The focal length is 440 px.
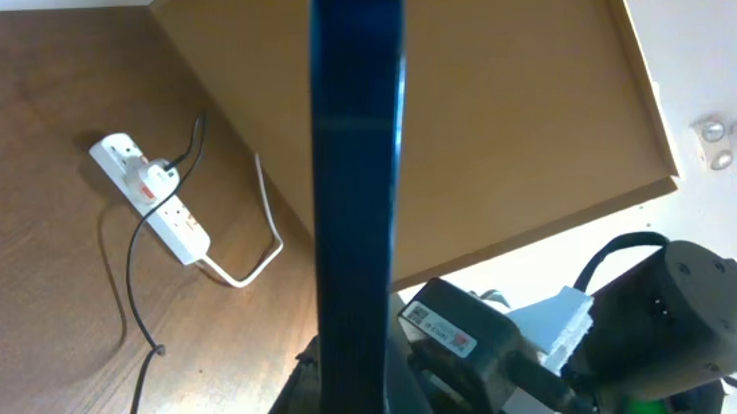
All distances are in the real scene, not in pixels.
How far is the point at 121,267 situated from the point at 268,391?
29.3cm

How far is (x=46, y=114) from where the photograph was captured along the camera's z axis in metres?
0.533

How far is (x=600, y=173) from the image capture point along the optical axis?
90.8 centimetres

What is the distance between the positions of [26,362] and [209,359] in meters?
0.232

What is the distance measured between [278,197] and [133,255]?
0.464m

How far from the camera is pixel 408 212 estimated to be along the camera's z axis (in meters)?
0.979

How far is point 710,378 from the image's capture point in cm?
18.1

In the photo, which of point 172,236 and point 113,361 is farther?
point 172,236

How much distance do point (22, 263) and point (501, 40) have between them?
2.636 feet

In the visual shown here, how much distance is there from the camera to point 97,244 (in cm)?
51.2

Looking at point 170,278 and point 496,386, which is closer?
point 496,386

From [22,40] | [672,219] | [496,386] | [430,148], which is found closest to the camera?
[496,386]

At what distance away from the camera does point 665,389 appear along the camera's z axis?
0.196 m

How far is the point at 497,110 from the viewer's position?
0.870 meters

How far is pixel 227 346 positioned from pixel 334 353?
63.6 cm

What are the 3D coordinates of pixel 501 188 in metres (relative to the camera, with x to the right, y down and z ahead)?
(0.286, -0.040, 0.936)

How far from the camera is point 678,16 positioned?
190.3 cm

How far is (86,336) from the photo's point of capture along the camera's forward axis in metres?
0.450

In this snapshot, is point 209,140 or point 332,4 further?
point 209,140

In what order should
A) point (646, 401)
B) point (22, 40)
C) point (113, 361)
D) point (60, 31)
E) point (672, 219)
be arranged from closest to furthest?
point (646, 401) → point (113, 361) → point (22, 40) → point (60, 31) → point (672, 219)

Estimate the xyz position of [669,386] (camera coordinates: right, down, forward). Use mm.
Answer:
(134, 80, 193)

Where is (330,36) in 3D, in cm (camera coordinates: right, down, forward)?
(-0.4, -1.8, 4.5)

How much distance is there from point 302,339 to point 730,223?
97.98 inches
